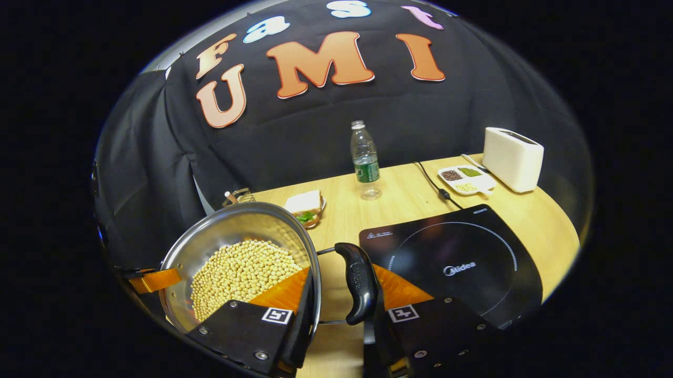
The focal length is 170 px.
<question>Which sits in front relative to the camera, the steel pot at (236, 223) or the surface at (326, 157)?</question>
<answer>steel pot at (236, 223)</answer>
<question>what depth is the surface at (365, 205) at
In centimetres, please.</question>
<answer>45.4</answer>
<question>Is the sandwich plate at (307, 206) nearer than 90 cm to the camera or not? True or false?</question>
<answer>True.</answer>
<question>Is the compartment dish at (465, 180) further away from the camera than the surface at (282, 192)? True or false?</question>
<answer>False.</answer>
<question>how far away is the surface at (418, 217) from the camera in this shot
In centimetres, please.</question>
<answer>35.1</answer>
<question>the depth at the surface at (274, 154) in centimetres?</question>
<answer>69.3</answer>
